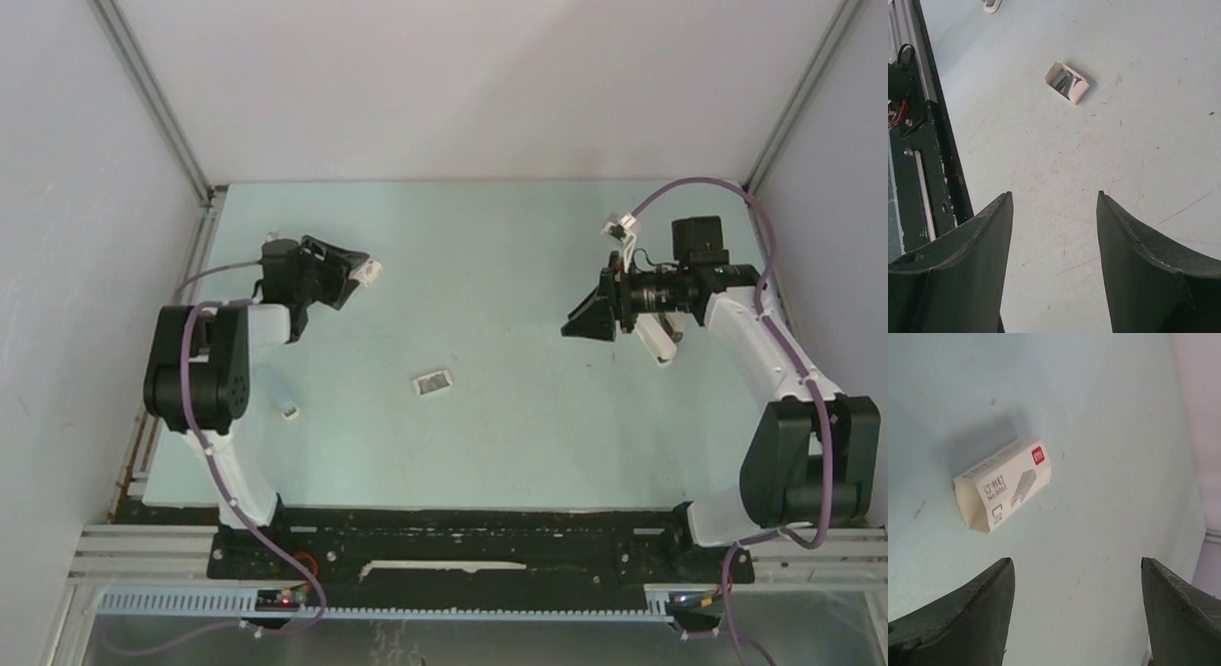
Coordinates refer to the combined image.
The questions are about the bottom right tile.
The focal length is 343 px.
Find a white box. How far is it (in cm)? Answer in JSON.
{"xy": [1003, 484], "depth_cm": 16.7}
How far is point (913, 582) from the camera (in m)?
0.156
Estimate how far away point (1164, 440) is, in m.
0.424
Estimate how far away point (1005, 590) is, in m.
0.127
